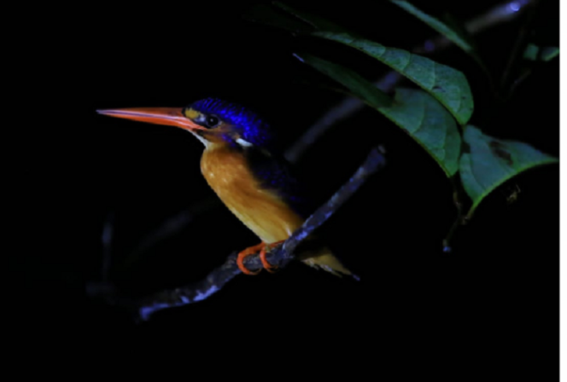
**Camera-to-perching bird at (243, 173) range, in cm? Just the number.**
32.5

